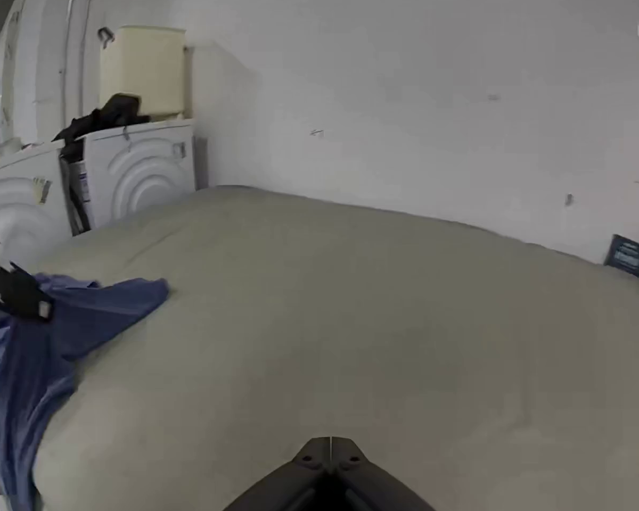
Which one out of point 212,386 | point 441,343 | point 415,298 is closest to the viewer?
point 212,386

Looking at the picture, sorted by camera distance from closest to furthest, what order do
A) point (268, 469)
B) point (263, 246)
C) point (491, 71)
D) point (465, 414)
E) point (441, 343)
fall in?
point (268, 469)
point (465, 414)
point (441, 343)
point (263, 246)
point (491, 71)

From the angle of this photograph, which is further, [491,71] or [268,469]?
[491,71]

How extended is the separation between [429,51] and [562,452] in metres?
1.155

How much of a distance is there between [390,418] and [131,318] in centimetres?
38.9

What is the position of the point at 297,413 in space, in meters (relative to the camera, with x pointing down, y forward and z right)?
(0.154, 0.269, -0.023)

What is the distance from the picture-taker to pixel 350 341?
376 mm

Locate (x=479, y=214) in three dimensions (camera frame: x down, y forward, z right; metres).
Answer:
(-0.164, 0.988, 0.567)

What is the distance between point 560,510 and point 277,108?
4.595 feet

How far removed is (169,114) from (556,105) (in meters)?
1.631

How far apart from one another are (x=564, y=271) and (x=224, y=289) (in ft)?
2.828

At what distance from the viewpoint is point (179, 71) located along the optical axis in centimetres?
129.7

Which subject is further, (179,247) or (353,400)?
(179,247)

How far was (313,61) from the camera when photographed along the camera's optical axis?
105.7cm

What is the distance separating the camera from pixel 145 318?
0.411 m

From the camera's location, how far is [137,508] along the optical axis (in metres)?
0.157

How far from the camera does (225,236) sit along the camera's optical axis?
29.61 inches

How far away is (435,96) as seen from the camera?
0.926 m

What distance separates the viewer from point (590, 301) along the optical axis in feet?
1.649

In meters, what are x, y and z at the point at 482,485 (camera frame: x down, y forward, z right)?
(0.197, 0.186, 0.145)

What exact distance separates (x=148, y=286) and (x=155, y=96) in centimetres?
122.0

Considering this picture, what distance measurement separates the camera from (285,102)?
1164 millimetres

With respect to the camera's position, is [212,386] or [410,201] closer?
[212,386]
